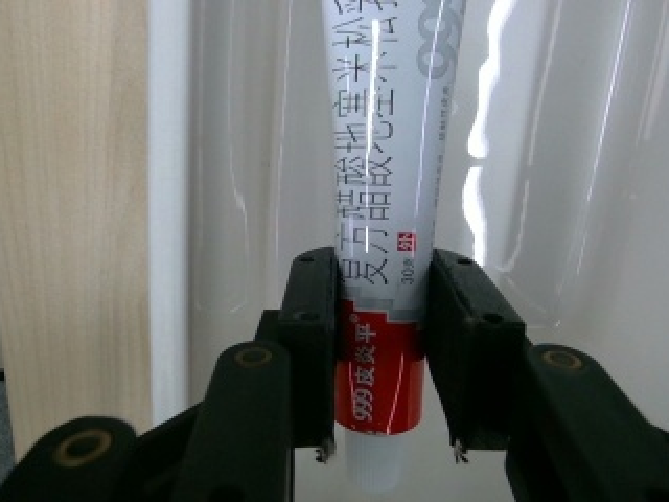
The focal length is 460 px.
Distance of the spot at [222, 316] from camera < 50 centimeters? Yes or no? Yes.
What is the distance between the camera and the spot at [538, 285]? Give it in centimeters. It's 23.3 centimeters away.
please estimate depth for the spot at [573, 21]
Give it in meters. Around 0.203 meters.
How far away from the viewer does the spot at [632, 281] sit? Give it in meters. It's about 0.236 meters away.
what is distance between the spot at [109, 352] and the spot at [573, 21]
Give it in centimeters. About 27.0 centimeters apart.
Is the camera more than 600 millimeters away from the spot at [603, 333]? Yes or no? No.
